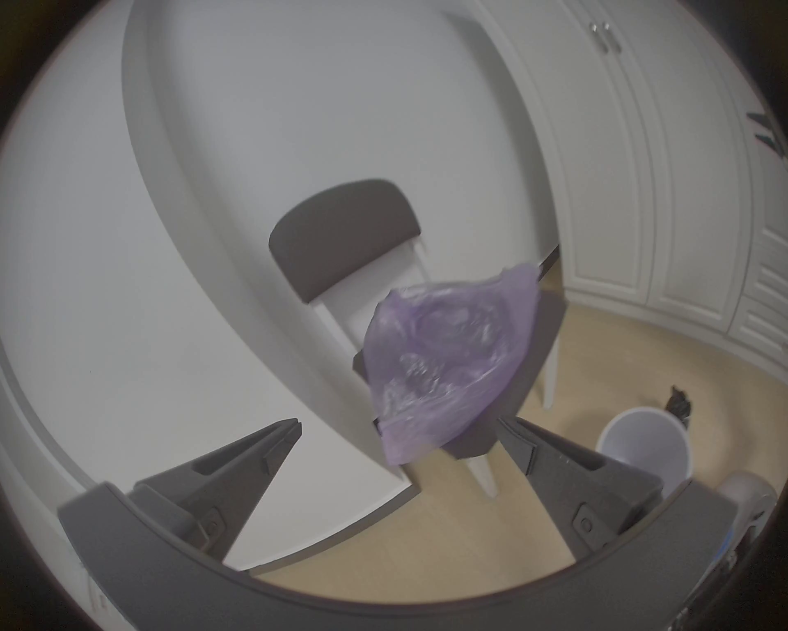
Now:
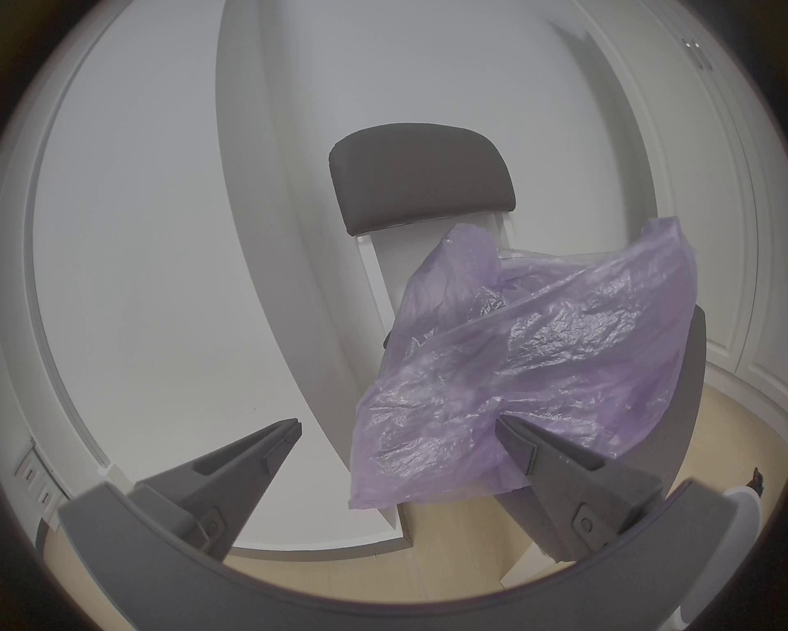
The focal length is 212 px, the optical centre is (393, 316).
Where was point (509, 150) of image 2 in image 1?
[412, 180]
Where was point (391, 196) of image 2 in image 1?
[327, 269]
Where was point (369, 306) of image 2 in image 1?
[331, 340]
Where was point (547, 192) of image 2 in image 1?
[449, 204]
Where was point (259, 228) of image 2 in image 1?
[260, 342]
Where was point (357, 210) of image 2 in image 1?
[306, 288]
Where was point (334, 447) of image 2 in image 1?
[348, 444]
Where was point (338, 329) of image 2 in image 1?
[314, 363]
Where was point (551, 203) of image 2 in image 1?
[454, 212]
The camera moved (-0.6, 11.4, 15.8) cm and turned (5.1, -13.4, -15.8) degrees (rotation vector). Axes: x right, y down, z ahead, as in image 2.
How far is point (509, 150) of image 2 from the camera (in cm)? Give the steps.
Same point in image 1: (412, 180)
Lens distortion: too large to triangulate
Estimated depth: about 41.9 cm
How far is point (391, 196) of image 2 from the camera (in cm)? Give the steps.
Same point in image 1: (327, 269)
Lens distortion: too large to triangulate
Estimated depth: about 31.9 cm
